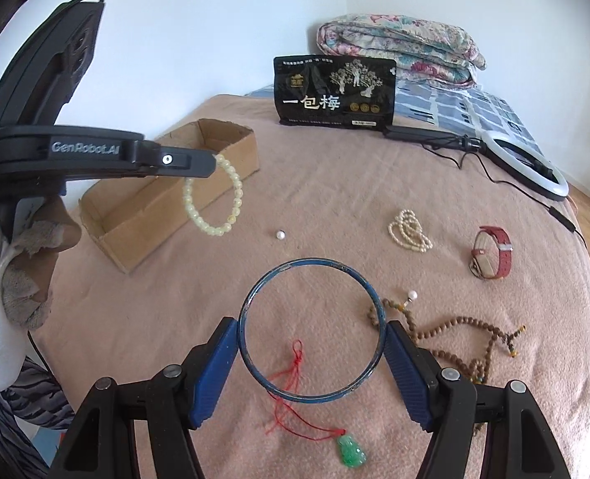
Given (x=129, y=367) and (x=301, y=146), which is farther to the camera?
(x=301, y=146)

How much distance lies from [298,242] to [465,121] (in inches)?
26.61

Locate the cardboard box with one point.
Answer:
[174,206]

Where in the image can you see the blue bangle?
(313,270)

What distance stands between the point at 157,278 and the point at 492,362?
1.164 feet

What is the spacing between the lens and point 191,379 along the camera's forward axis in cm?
7.0

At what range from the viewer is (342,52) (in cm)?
90.0

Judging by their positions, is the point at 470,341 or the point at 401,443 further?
the point at 470,341

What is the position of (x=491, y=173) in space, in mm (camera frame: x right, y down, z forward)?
(356, -128, 354)

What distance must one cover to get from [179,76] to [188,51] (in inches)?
3.12

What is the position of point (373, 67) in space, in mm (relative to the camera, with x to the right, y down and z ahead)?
(138, -319, 375)

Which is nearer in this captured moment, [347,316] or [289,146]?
[347,316]

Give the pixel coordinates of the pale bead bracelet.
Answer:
(214,198)

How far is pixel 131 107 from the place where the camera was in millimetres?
457

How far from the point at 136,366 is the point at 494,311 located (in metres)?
0.360

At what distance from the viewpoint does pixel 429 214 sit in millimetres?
287

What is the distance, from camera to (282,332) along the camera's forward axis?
0.677 feet

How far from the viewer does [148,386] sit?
0.205 feet

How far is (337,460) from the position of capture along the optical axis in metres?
0.131

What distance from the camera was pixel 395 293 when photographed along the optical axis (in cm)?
22.1
